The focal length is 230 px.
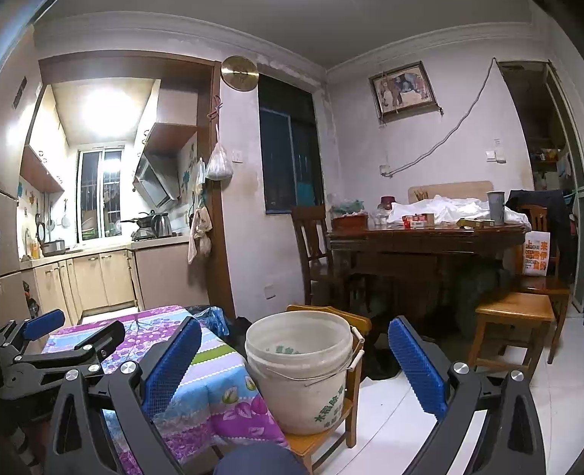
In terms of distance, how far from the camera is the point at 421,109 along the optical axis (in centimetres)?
162.1

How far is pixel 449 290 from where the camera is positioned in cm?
113.4

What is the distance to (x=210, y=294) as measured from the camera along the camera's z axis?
1628 mm

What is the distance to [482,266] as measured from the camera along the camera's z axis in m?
1.03

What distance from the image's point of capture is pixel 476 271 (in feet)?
3.40

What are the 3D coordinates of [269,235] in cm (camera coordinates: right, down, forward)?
(-16.6, -1.3, 172.6)

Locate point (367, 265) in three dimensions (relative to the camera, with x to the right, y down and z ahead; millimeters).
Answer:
(356, 128, 1056)

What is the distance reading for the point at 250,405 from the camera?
1.258ft

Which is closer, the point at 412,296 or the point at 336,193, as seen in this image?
the point at 412,296

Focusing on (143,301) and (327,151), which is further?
(327,151)

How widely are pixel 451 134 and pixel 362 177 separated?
0.99m

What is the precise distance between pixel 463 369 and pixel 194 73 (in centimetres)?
210.7

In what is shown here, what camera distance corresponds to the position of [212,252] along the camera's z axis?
1.50 m

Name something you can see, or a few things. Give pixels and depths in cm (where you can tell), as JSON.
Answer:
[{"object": "white plastic bucket", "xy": [301, 368], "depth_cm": 39.5}, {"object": "dark wooden dining table", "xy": [425, 239], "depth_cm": 71.9}, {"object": "wooden stool", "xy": [512, 323]}, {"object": "small wooden chair", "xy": [322, 440], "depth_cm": 41.7}]

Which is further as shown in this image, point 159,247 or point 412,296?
point 159,247

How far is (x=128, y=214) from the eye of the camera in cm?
282.2

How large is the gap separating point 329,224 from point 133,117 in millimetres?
2685

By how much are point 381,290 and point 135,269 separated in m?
1.84
